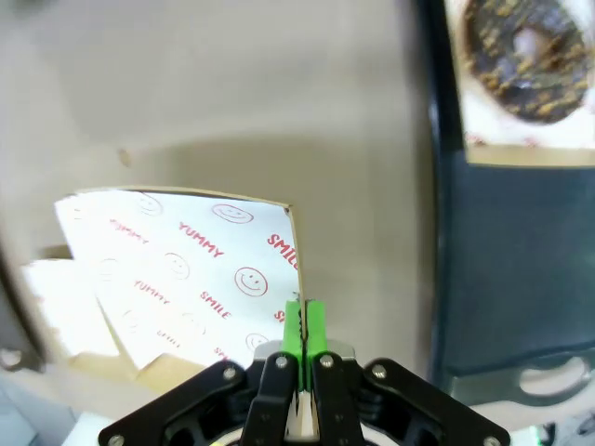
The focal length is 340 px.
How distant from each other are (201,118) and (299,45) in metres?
0.084

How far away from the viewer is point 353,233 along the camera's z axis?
23.8 cm

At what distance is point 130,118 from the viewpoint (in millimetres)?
228

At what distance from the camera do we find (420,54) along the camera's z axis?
0.606ft

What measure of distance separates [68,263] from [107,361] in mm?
138

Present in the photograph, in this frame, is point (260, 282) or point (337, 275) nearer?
point (260, 282)

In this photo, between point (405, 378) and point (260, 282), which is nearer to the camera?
point (405, 378)

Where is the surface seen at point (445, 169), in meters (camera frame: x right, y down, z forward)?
(0.097, -0.040, 0.204)

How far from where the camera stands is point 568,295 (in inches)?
8.83

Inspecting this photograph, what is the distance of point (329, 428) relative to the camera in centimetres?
7.2

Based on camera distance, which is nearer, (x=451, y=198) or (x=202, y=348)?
(x=202, y=348)

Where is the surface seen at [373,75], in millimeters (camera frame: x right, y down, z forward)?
(48, -99, 196)

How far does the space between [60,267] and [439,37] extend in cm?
37.1

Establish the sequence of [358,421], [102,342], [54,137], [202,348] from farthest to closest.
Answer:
[102,342], [54,137], [202,348], [358,421]

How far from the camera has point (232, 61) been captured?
0.204 m

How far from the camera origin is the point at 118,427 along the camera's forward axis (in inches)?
2.67

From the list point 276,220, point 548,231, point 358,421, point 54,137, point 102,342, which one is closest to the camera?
point 358,421

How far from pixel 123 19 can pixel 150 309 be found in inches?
8.49

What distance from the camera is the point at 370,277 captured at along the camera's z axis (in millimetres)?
249

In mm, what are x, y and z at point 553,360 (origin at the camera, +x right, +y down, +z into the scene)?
(256, 130, 249)

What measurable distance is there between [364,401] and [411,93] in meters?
0.182

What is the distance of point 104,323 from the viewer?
315 mm

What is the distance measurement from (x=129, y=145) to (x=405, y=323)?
0.264 meters
